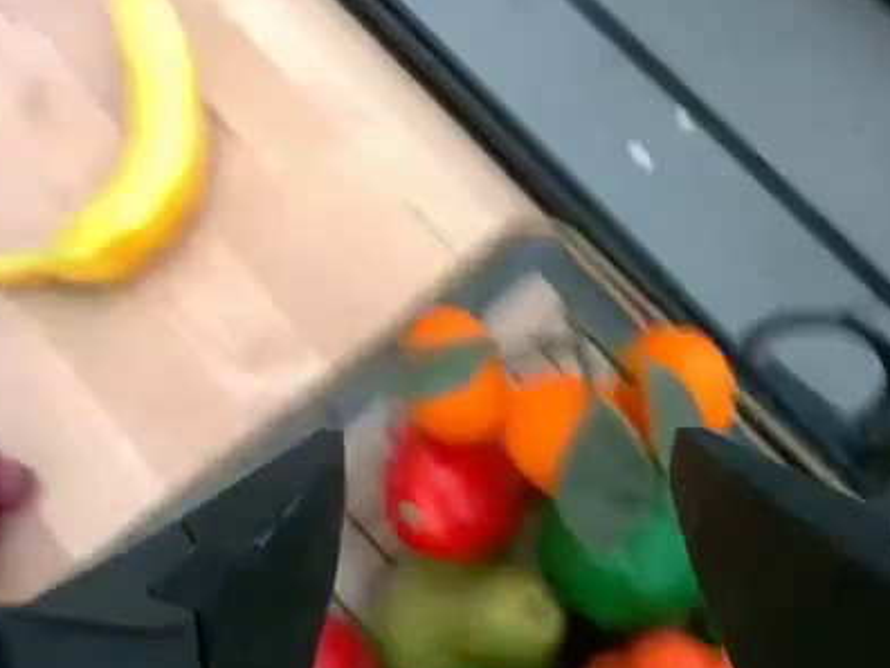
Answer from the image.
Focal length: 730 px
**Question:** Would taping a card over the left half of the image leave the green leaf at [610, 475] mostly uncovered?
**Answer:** Yes

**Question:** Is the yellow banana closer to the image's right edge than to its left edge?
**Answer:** No

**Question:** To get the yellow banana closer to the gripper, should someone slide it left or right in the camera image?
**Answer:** Right

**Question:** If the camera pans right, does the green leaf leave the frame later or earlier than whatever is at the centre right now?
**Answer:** Later

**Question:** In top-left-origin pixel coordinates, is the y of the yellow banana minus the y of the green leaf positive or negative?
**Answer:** Negative

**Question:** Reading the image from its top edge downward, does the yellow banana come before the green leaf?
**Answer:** Yes

